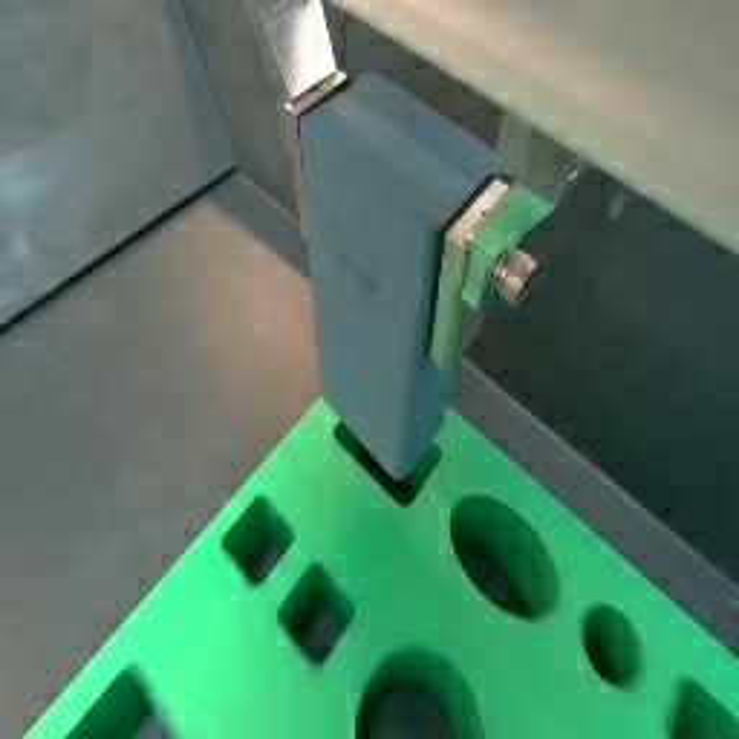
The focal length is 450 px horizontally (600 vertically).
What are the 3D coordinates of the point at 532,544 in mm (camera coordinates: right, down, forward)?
(86, 66, 226)

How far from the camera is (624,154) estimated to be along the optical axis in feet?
0.220

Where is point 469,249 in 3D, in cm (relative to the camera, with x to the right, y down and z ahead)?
(2.6, -2.2, 10.8)

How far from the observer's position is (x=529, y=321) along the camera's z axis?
0.963 ft

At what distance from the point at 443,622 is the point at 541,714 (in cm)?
4.6

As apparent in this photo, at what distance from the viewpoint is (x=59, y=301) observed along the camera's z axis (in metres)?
0.355

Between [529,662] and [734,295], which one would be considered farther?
[734,295]

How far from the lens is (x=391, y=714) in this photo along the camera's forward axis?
0.728 feet

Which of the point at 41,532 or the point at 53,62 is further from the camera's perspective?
the point at 53,62

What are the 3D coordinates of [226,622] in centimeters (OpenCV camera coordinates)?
(-5.9, 8.3, 19.6)

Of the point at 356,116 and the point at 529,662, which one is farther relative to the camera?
the point at 529,662

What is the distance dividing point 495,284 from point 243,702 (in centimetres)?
15.9

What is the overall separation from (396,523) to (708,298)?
0.573 ft

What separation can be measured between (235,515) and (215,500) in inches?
2.49

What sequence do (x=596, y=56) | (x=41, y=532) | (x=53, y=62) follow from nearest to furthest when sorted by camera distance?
(x=596, y=56)
(x=41, y=532)
(x=53, y=62)

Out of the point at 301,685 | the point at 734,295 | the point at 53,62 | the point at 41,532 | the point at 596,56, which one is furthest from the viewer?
the point at 53,62

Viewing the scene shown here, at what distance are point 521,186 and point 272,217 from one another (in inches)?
13.10

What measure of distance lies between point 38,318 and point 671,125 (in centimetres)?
40.8

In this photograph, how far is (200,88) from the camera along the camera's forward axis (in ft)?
1.400

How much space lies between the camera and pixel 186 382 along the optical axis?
31.9cm

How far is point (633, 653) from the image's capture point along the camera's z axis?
20.0 cm

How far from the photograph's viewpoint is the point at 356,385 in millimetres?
175

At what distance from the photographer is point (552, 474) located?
0.290m
